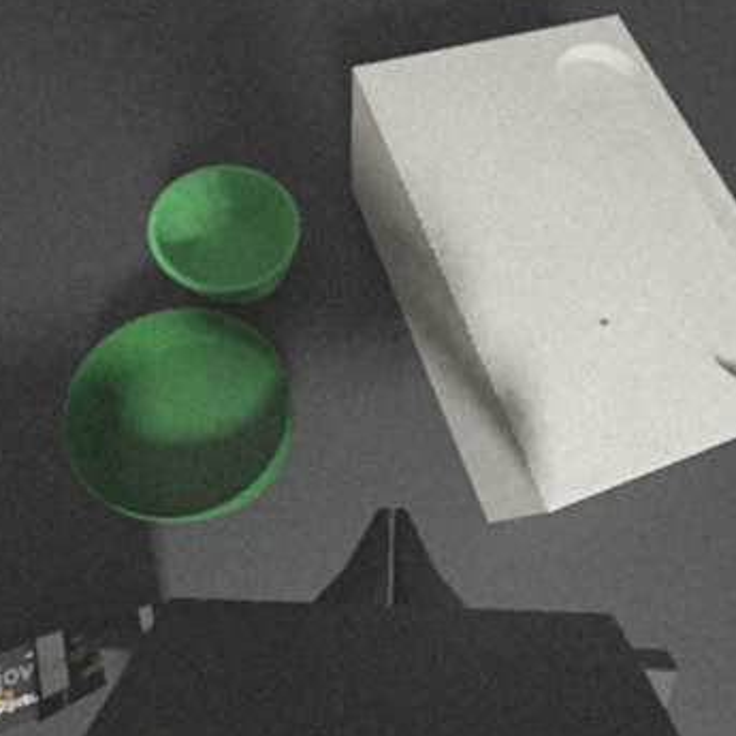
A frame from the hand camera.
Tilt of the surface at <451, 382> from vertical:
0°
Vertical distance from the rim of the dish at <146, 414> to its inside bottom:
3.0 centimetres
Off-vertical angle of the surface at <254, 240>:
90°
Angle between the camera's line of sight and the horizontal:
70°
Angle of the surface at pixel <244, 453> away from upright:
90°
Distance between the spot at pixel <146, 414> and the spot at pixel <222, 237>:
10.4 centimetres
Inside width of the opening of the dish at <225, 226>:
6.6 centimetres
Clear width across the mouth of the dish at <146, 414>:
9.3 centimetres
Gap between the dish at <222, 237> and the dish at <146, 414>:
1.0 centimetres
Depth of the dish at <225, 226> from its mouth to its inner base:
2.8 centimetres
